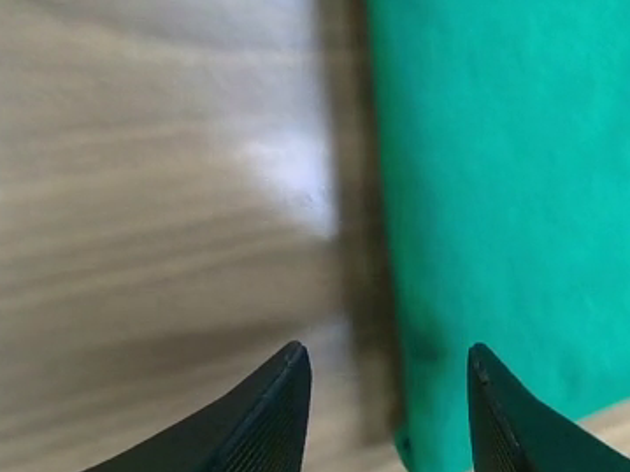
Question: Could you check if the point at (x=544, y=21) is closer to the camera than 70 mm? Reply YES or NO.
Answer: NO

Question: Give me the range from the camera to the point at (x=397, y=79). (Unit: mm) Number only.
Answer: 141

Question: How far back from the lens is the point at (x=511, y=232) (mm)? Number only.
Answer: 158

